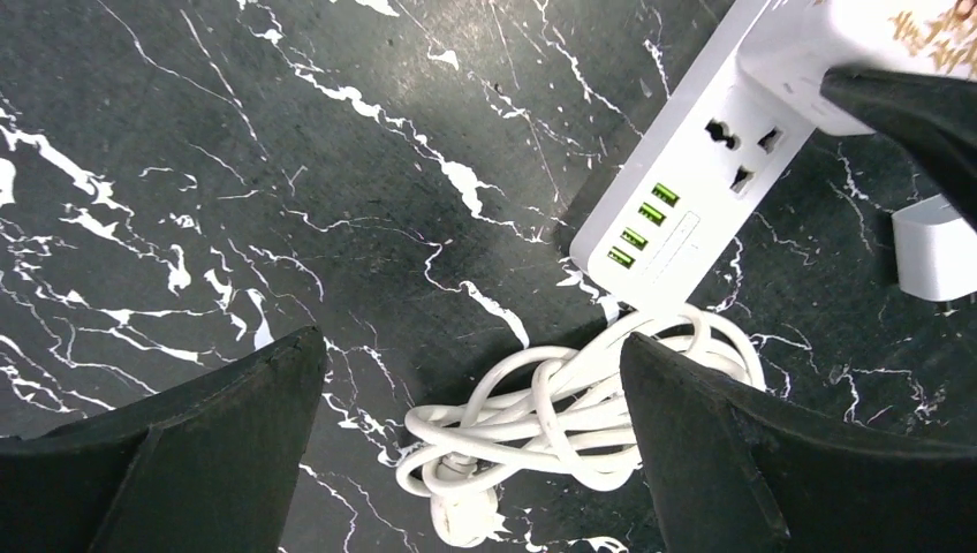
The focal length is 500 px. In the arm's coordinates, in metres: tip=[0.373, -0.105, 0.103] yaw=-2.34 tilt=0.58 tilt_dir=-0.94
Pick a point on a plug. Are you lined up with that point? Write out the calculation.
Plug: at (934, 233)
Where the gripper would land: (452, 260)
Error right in the picture ~ 0.223 m
Error up in the picture ~ 0.015 m
Picture right, in the arm's axes = (cos(yaw), sin(yaw)) = (cos(-2.34), sin(-2.34)) = (-0.696, -0.718)
Picture up, in the arm's axes = (-sin(yaw), cos(yaw)) = (0.718, -0.696)
Move = error right * picture right + error up * picture up = 0.223 * (-0.696, -0.718) + 0.015 * (0.718, -0.696) = (-0.144, -0.171) m
New position = tip + move = (0.373, -0.105) + (-0.144, -0.171) = (0.229, -0.276) m
Distance to move = sqrt((-0.144)**2 + (-0.171)**2) = 0.224 m
Lined up (within 0.02 m)? 0.224 >= 0.02, so no
